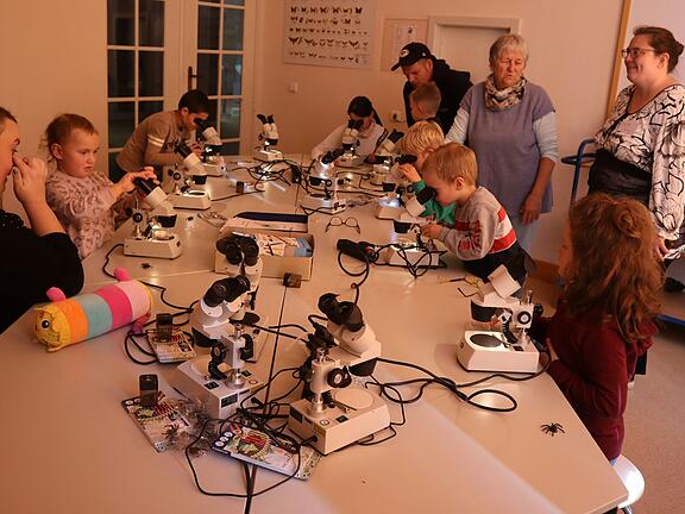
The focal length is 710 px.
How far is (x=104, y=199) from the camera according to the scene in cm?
260

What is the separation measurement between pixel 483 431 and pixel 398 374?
0.93ft

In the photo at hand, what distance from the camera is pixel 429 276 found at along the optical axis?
2.48m

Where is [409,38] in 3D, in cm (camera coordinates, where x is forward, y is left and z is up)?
(527, -50, 162)

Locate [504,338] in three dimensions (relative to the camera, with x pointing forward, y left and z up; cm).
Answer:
(185, -42, -21)

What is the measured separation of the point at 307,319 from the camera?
2004 millimetres

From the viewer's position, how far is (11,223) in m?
1.87

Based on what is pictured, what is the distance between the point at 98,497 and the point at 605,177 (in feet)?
8.32

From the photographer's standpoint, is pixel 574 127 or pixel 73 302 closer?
pixel 73 302

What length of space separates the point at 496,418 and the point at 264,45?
5.13m

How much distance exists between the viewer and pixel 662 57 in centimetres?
282

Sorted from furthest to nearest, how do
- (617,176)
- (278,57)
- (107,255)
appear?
(278,57)
(617,176)
(107,255)

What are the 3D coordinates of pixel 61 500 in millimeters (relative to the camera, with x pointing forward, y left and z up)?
(1207, 485, -420)

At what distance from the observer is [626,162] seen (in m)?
2.99

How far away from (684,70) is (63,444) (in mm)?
3948

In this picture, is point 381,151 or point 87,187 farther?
point 381,151

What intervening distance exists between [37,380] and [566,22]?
13.1 feet

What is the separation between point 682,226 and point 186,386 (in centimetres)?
245

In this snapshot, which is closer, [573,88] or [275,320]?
[275,320]

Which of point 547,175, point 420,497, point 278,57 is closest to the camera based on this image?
point 420,497

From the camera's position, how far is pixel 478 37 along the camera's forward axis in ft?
16.4

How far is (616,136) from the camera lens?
2.99 metres

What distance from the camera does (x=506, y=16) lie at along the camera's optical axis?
4725mm
